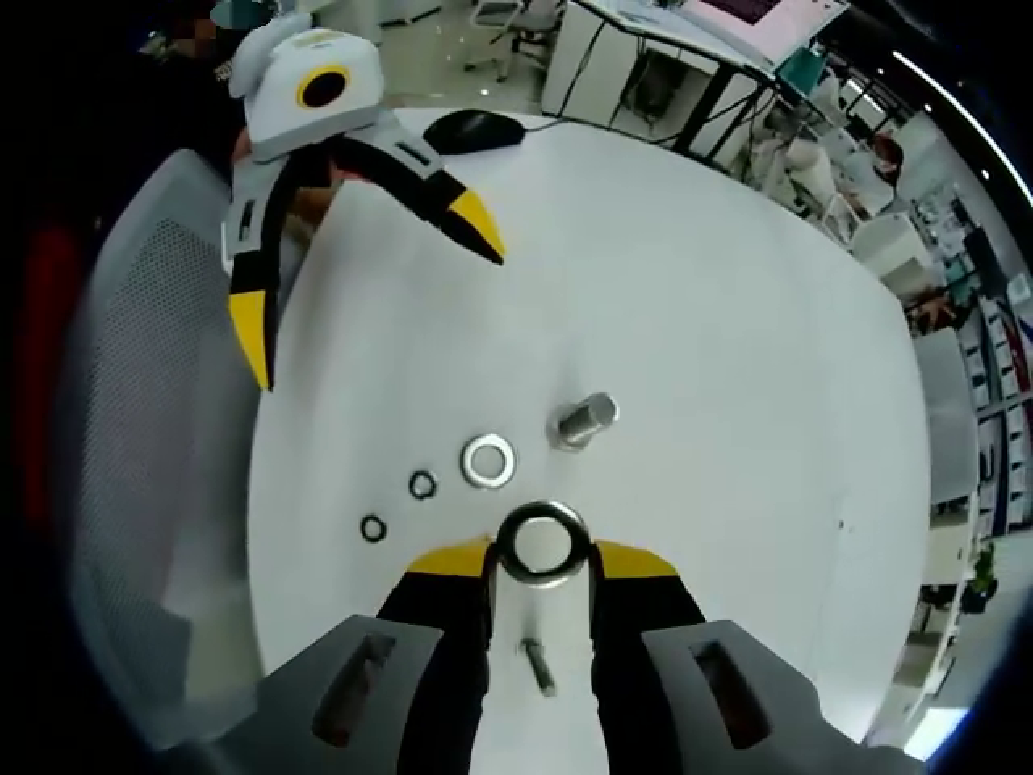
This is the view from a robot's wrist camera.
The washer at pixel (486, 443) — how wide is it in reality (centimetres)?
3.6 centimetres.
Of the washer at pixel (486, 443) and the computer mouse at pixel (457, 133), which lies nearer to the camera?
The washer.
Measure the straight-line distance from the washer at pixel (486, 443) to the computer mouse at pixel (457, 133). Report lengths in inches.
12.0 inches.
